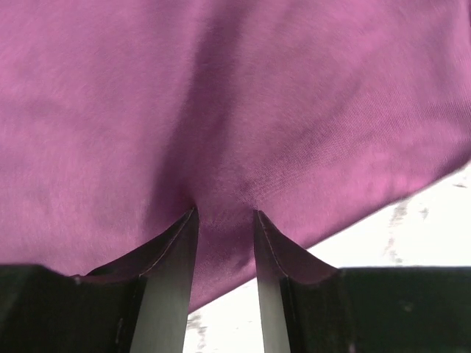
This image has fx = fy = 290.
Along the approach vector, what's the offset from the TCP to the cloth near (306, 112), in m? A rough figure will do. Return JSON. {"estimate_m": 0.03}
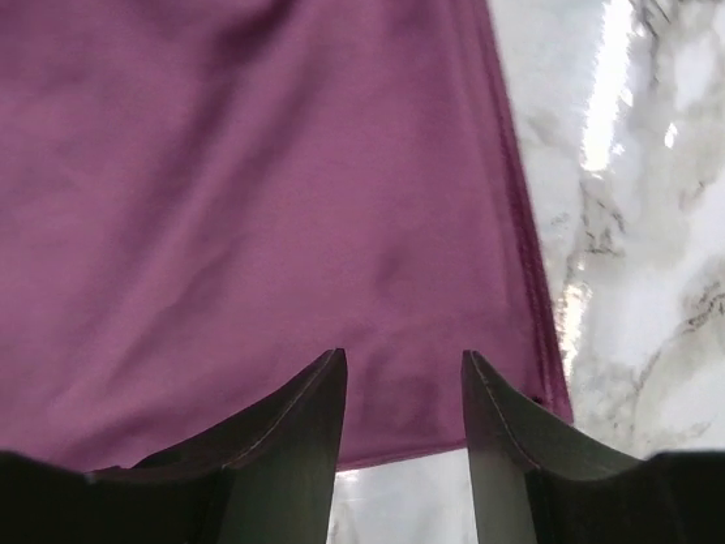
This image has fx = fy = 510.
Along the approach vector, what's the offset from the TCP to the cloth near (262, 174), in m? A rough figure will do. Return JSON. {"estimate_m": 0.08}
